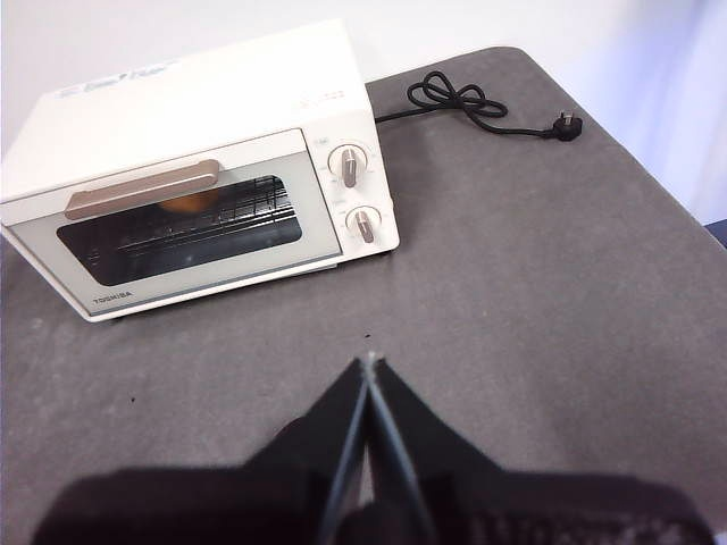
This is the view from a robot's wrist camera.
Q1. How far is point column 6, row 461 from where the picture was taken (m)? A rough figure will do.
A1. The camera sees point column 6, row 461 at a depth of 0.50 m.

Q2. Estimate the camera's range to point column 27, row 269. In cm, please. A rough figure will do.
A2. Relative to the camera, point column 27, row 269 sits at a depth of 70 cm.

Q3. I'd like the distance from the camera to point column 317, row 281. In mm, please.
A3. Point column 317, row 281 sits 596 mm from the camera.

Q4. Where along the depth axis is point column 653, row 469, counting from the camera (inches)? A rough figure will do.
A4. The range from the camera to point column 653, row 469 is 16 in.

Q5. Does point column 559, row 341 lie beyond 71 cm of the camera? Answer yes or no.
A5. no

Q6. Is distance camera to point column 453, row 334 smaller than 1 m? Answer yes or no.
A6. yes

